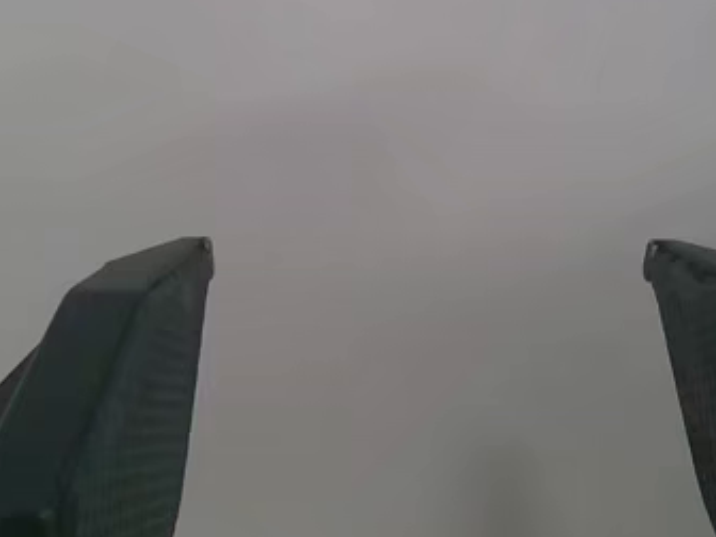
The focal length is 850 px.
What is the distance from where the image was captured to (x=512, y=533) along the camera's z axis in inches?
4.16

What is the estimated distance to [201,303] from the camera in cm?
9.7

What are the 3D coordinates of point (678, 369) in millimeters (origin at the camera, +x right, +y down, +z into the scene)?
(36, 11, 94)

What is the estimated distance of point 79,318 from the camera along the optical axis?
2.92 inches

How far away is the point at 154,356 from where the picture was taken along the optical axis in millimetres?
78

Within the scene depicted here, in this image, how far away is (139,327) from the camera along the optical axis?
74mm

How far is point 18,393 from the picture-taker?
0.068 m

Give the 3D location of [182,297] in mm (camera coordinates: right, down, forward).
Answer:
(-18, 3, 87)

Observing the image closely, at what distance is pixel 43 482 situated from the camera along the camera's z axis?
0.060 meters

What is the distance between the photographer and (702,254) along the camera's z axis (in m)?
0.092

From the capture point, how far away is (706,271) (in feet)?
0.284
